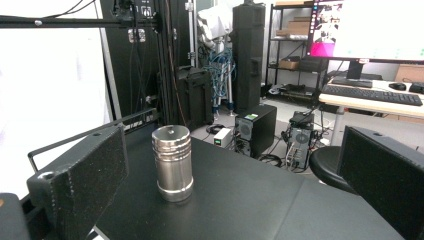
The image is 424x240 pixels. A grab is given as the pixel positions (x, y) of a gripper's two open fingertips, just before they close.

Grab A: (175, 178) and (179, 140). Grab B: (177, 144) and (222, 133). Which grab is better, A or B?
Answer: A

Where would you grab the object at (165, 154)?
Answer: [[144, 160], [200, 153]]

